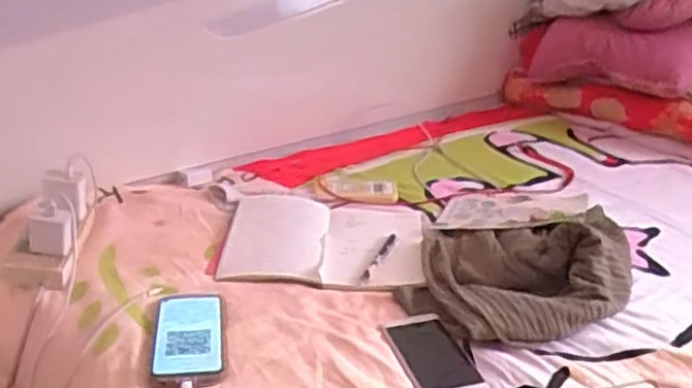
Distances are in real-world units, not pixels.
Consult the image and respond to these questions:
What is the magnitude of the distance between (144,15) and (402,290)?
55.3 centimetres

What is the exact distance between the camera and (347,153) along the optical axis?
4.195 ft

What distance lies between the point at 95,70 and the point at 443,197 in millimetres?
568

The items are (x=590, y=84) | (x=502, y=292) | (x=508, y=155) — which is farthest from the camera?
(x=590, y=84)

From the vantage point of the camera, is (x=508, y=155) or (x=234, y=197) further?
(x=508, y=155)

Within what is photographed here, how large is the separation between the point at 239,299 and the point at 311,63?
2.004 ft

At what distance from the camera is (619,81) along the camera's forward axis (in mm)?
1331

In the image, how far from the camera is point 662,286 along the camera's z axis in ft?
3.002

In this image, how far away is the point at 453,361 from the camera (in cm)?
87.1

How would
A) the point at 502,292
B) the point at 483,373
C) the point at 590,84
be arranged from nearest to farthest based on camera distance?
the point at 483,373
the point at 502,292
the point at 590,84

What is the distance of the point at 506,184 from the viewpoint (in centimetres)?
117.2

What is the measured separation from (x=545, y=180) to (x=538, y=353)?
0.464m

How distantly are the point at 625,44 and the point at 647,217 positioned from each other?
1.413 feet

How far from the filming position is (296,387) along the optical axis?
716 millimetres

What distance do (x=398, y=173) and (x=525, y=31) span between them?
54.0 cm

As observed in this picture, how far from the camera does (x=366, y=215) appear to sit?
1.070 metres

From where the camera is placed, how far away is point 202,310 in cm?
82.9

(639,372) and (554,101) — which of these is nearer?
(639,372)

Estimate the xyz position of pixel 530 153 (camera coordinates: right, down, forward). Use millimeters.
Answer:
(324, -72, 1268)

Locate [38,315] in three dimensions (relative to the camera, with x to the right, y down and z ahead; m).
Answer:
(-0.357, 0.141, 0.838)

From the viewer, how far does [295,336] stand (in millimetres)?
808

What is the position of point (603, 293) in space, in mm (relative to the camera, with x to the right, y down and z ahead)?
(291, 113, 814)

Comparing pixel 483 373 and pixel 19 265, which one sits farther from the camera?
pixel 19 265
